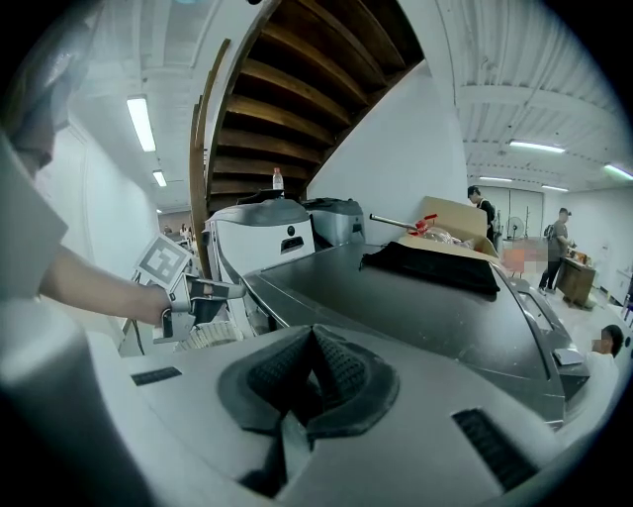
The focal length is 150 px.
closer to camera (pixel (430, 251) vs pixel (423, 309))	Pixel (423, 309)
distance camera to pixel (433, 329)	0.15 m
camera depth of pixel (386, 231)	1.43 m
